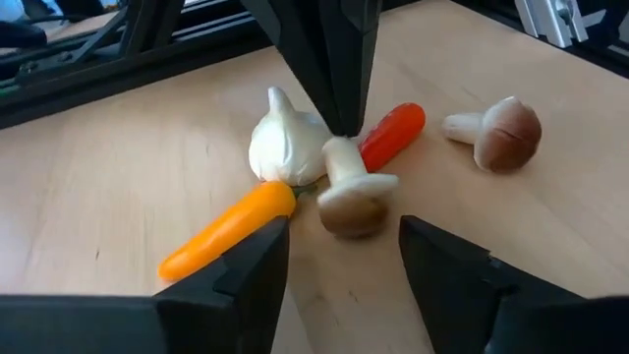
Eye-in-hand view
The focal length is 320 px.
fingertip-to-small brown-capped toy mushroom seen at (350, 192) distance (mm) = 17
